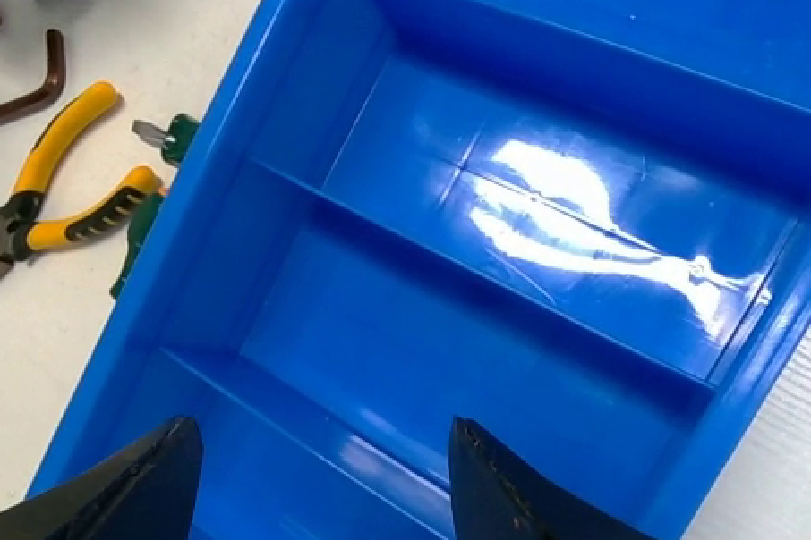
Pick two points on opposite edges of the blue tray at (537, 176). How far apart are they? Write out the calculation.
True size ≈ 19.6 cm
Edges: (194, 150), (745, 425)
Size in the image = √((745 − 194)² + (425 − 150)²) = 616 px
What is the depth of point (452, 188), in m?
0.298
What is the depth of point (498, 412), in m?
0.284
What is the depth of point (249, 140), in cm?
26.1
